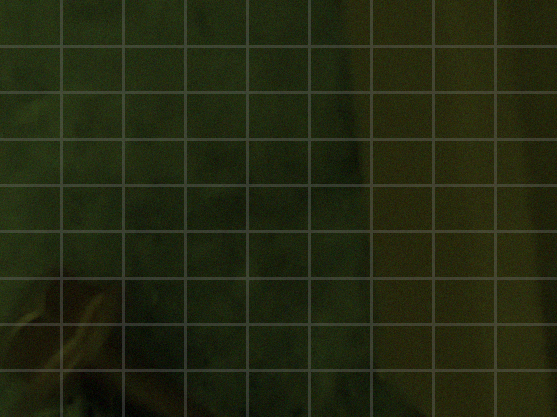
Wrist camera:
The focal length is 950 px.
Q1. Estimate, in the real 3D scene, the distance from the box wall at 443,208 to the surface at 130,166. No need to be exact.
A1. about 5 centimetres

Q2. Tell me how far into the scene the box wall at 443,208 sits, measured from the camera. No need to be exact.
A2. about 10 centimetres

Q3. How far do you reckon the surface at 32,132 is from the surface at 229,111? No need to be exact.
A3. about 3 centimetres

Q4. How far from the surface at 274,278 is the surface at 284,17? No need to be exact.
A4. about 4 centimetres

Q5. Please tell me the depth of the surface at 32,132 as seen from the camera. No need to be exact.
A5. about 13 centimetres

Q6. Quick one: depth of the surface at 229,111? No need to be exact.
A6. about 14 centimetres

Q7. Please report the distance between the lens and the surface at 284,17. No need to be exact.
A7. about 14 centimetres

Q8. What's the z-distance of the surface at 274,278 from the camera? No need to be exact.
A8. about 14 centimetres

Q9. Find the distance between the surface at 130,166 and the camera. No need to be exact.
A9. about 13 centimetres

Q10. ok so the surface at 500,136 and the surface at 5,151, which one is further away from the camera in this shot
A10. the surface at 5,151

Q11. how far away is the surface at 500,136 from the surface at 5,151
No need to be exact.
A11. about 7 centimetres

